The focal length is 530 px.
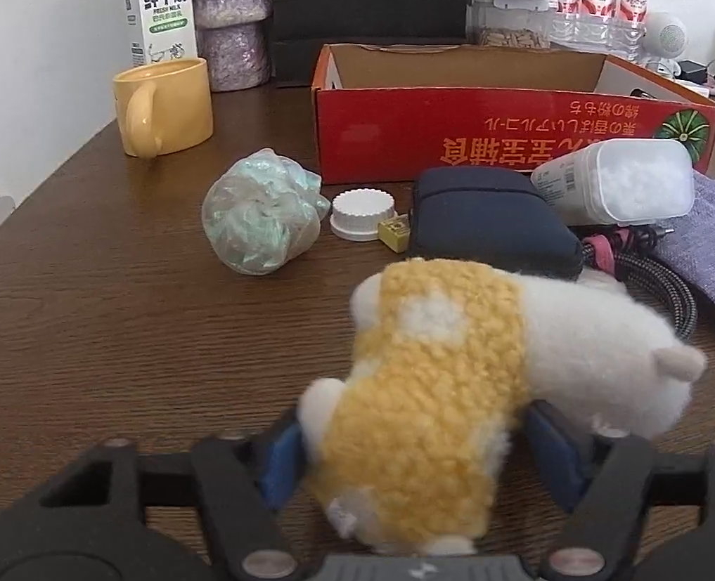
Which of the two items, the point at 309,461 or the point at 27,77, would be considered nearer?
the point at 309,461

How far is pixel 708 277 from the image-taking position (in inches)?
8.96

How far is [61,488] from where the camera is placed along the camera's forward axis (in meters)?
0.077

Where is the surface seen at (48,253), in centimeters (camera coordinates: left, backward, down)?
(21.6, -32.0, -2.4)

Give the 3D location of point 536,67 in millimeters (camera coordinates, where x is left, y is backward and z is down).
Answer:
(-196, -530, -253)

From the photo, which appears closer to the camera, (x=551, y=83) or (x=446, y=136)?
(x=446, y=136)

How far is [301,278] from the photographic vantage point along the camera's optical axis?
0.911 feet

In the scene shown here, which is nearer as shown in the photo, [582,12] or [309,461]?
[309,461]

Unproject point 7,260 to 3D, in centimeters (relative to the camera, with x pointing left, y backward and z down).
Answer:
(25.4, -31.7, -2.0)

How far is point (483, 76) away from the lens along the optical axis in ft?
1.766

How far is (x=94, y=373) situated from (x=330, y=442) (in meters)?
0.153

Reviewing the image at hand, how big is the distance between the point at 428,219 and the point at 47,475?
0.636 feet

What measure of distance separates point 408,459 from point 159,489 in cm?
5.6

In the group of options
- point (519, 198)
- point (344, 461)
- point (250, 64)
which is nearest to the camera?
point (344, 461)

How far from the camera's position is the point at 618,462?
0.270 feet

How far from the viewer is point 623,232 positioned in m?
0.246

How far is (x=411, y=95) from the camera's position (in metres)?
0.333

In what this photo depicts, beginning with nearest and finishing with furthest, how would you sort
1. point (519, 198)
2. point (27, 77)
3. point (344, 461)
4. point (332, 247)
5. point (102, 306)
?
point (344, 461), point (519, 198), point (102, 306), point (332, 247), point (27, 77)

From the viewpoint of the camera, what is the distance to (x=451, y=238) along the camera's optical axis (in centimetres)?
20.5

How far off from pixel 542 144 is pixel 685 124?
5.04 inches

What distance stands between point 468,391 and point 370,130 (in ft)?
0.849

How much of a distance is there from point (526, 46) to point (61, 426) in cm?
68.3

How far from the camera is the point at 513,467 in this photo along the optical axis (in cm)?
17.2
